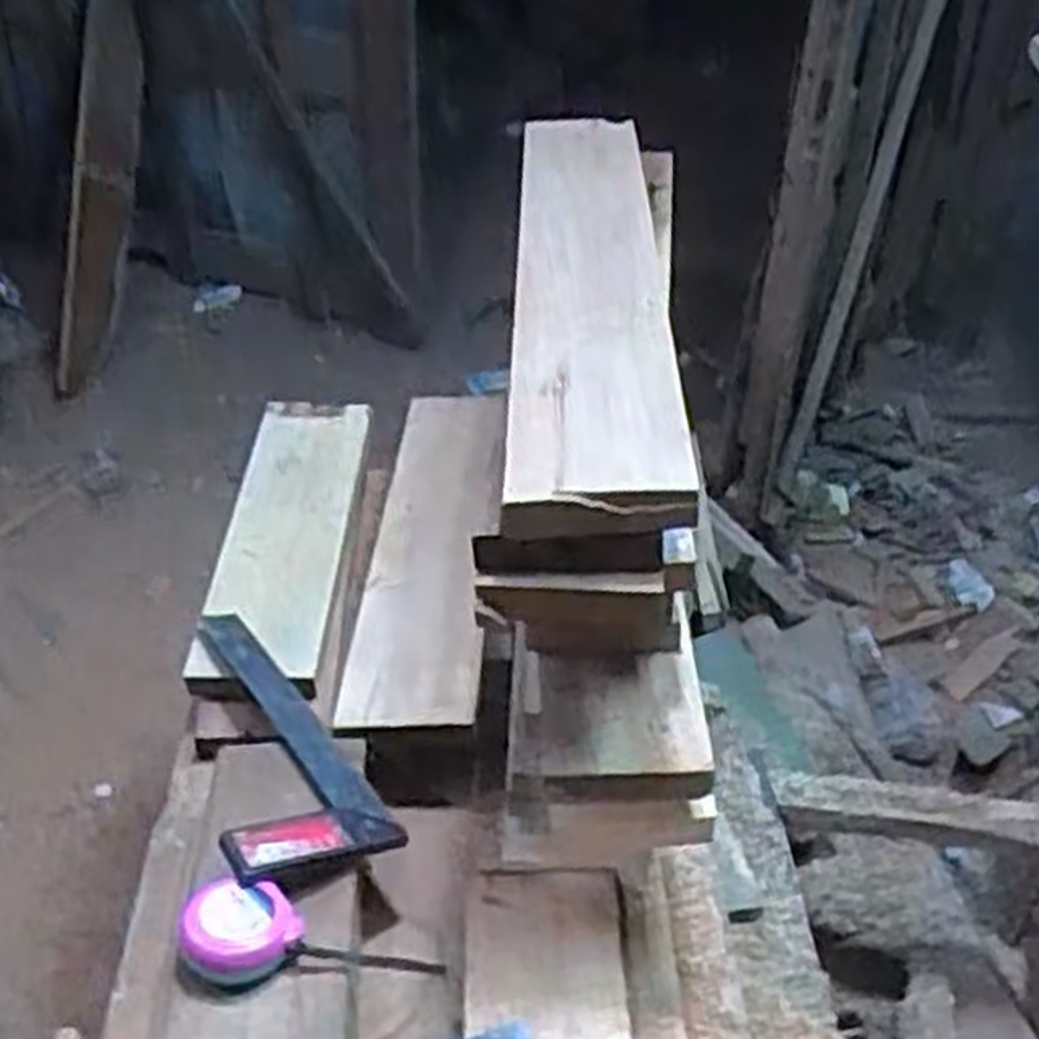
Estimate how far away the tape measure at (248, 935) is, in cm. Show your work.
Edges: (177, 933), (305, 933)
Real span ≈ 7.8 cm
Span in pixels = 305 - 177 = 128 px
Focal length ≈ 1250 px
Depth = focal length · real span / span in pixels = 1250 · 7.8 / 128 = 76.2 cm
